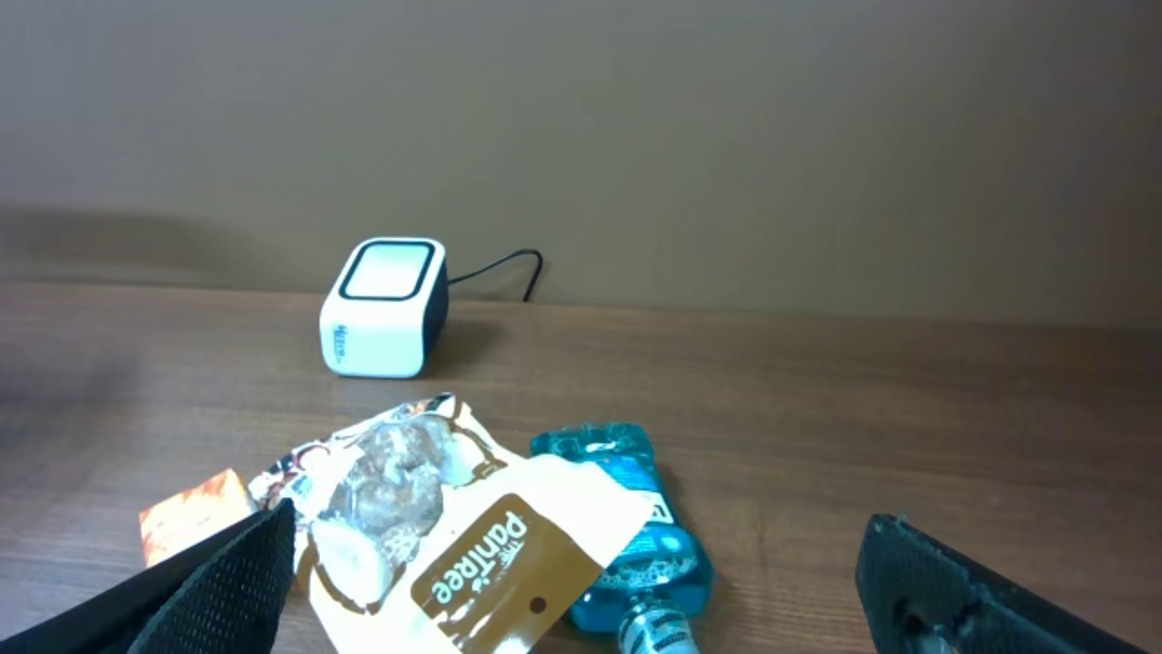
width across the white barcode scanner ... 10.5cm.
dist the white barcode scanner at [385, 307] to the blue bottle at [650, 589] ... 31.7cm.
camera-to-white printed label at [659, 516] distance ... 30.4cm.
